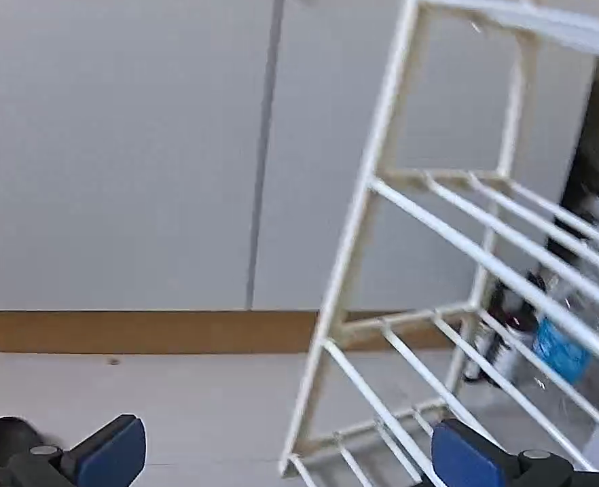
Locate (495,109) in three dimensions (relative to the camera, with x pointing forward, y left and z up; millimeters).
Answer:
(653, -273, 194)

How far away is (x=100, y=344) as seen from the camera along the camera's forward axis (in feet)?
2.394

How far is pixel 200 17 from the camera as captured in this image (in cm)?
54.1

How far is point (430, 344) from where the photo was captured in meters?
0.845

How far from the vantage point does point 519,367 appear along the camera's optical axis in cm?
73.4

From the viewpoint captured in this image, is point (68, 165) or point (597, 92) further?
point (597, 92)

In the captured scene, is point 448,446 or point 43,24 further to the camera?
point 43,24

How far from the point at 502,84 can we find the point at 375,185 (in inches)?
13.38

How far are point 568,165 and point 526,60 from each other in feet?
1.108

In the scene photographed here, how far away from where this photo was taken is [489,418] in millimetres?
715

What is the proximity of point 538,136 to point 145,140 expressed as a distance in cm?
55.2

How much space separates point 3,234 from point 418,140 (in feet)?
1.907

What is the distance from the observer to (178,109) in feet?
1.929

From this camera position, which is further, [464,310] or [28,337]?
[28,337]

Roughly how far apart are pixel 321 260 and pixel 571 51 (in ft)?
1.614

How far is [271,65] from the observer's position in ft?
1.916

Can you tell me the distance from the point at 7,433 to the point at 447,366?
2.281 ft

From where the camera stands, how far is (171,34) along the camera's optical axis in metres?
0.545

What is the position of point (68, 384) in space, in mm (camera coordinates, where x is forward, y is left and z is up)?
(679, 349, -204)

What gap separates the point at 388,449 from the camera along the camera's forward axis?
0.637 meters

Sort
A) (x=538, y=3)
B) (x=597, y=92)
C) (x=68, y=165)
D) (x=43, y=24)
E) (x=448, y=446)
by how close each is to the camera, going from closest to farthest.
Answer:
(x=448, y=446) → (x=538, y=3) → (x=43, y=24) → (x=68, y=165) → (x=597, y=92)

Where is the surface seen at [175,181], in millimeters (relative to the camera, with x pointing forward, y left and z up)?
(628, 158, 81)

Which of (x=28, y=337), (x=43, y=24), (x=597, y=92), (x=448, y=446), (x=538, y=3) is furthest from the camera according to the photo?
(x=597, y=92)
